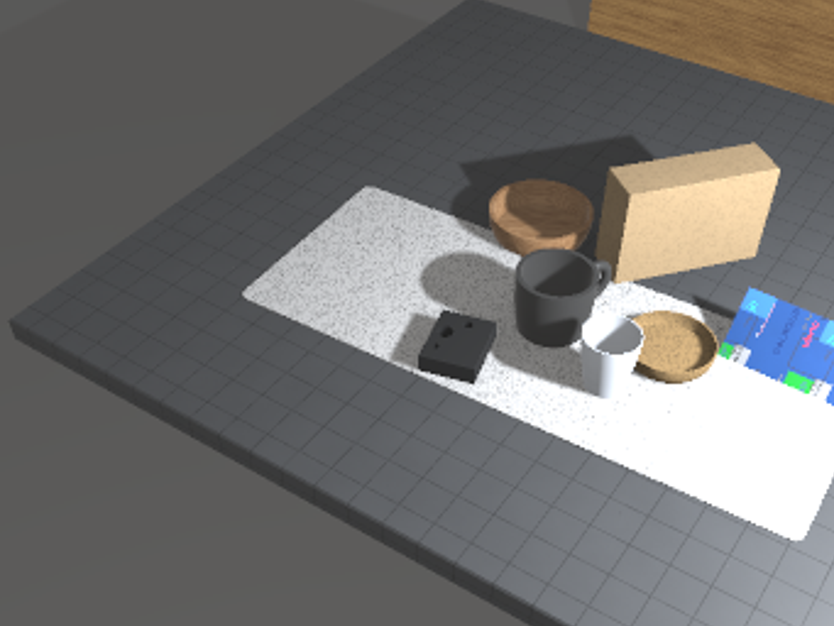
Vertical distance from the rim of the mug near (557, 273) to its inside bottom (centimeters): 6
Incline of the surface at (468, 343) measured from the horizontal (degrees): 1
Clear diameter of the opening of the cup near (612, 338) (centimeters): 5
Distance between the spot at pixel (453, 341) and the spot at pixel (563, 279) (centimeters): 14
